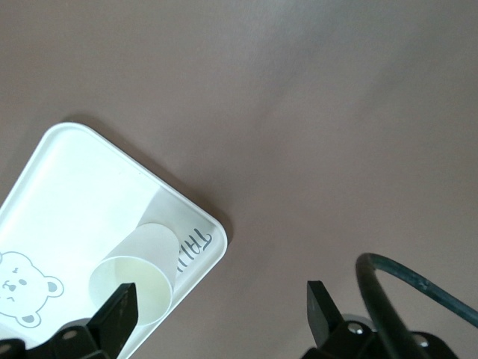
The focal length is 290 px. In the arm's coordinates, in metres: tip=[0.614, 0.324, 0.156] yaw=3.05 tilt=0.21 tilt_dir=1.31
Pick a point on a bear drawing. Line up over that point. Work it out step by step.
Bear drawing: at (25, 289)
Where the gripper would land: (234, 189)
Gap right in the image ≈ -0.261 m
Gap up in the image ≈ -0.128 m
Image right, in the arm's axes = (cos(yaw), sin(yaw)) = (cos(3.05), sin(3.05)) = (-0.996, 0.091)
Image up, in the arm's axes = (-sin(yaw), cos(yaw)) = (-0.091, -0.996)
Move = gap right × image right + gap up × image up = -0.261 × (-0.996, 0.091) + (-0.128) × (-0.091, -0.996) = (0.272, 0.104) m
Target = tip + move = (0.614, 0.324) + (0.272, 0.104) = (0.886, 0.428) m
Length of the move = √(0.272² + 0.104²) = 0.291 m
Already lined up (within 0.02 m)? 0.291 ≥ 0.02, so no
